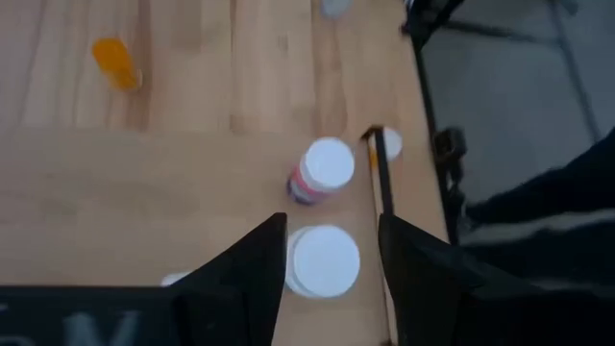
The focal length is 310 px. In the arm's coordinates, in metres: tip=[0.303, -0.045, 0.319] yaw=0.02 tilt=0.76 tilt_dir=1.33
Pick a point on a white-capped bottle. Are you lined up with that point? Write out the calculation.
White-capped bottle: at (325, 259)
Going straight down, the gripper lands at: (292, 260)
Gap right in the image ≈ 0.022 m
Gap up in the image ≈ 0.001 m
Image right, in the arm's axes = (cos(yaw), sin(yaw)) = (cos(0.02), sin(0.02)) = (1.000, 0.020)
Image up, in the arm's axes = (-sin(yaw), cos(yaw)) = (-0.020, 1.000)
Move = gap right × image right + gap up × image up = 0.022 × (1.000, 0.020) + 0.001 × (-0.020, 1.000) = (0.022, 0.001) m
New position = tip + move = (0.303, -0.045) + (0.022, 0.001) = (0.325, -0.044) m
Distance to move = √(0.022² + 0.001²) = 0.022 m
Lined up (within 0.02 m)? 0.022 ≥ 0.02, so no
